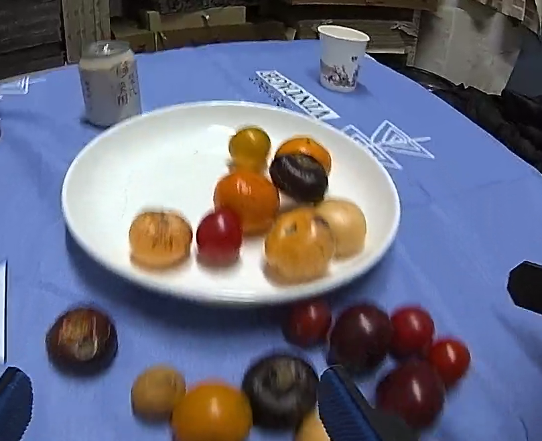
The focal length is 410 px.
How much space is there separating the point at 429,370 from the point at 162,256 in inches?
6.71

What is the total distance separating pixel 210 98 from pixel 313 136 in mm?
177

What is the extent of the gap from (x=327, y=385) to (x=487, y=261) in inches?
10.61

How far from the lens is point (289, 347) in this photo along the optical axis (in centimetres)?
23.6

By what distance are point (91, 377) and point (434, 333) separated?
8.04 inches

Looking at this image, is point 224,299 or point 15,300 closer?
point 224,299

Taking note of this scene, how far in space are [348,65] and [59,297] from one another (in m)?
0.473

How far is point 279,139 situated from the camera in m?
0.402

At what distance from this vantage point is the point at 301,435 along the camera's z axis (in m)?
0.176

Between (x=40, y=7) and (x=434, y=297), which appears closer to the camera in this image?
(x=434, y=297)

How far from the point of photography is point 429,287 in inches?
11.39

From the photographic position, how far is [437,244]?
1.075 ft

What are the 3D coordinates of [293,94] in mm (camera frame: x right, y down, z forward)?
(36, -168, 540)

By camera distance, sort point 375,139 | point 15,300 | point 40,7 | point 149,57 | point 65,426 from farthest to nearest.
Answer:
point 40,7 > point 149,57 > point 375,139 > point 15,300 > point 65,426

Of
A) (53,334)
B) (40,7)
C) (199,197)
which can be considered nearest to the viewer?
(53,334)

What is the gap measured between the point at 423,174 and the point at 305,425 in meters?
0.310

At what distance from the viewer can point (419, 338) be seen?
0.227 metres

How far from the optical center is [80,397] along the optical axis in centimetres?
19.1

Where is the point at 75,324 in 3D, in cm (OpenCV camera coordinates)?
(-10.7, 5.7, 20.4)

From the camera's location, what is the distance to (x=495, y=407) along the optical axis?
0.214m

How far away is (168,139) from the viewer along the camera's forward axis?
38.1 centimetres

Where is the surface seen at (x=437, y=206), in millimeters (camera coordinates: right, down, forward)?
(160, -16, 371)

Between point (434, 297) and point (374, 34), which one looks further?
point (374, 34)
